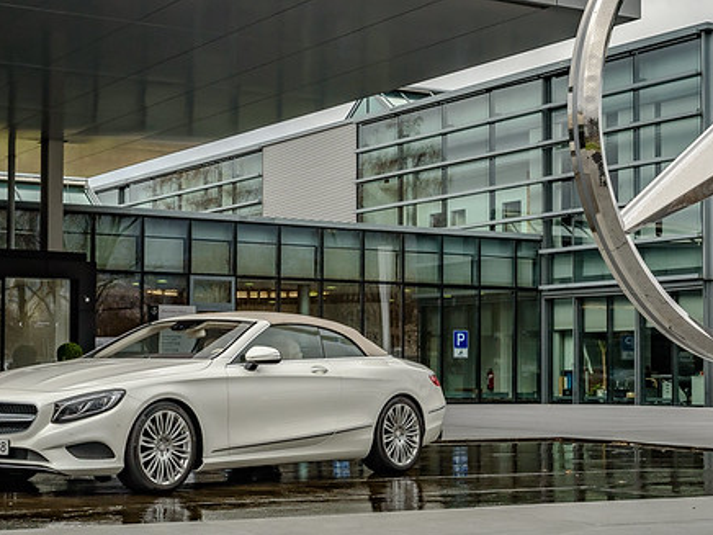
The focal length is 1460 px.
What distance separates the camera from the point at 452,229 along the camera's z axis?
130ft

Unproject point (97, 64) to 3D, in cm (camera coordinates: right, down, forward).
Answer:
(-414, -324, 2339)

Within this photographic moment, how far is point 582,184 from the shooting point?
27.0 ft

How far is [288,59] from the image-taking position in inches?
902

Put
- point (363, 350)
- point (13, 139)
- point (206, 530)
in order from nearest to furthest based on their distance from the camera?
point (206, 530), point (363, 350), point (13, 139)

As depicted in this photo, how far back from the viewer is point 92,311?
30.7 m

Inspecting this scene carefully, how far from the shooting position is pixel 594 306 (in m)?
39.3

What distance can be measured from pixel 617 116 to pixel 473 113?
231 inches

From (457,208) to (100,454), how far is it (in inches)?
1263

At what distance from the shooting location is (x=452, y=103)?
144ft

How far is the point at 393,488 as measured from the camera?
12.9 meters

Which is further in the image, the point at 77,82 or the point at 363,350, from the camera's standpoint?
the point at 77,82

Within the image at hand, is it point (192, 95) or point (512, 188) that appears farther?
point (512, 188)

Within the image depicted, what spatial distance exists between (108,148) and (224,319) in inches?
766

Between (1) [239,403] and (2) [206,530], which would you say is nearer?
(2) [206,530]

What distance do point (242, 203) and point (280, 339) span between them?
129 feet

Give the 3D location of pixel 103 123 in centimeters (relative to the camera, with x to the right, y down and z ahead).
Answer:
(-504, -287, 2920)

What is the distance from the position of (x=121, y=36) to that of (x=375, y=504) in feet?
38.4

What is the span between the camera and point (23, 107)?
27.3 metres

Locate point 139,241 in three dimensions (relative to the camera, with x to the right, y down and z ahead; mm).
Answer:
(-5241, -633, 35387)

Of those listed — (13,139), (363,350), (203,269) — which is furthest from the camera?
(203,269)

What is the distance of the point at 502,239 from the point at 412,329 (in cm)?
378

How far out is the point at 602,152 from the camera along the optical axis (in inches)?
328
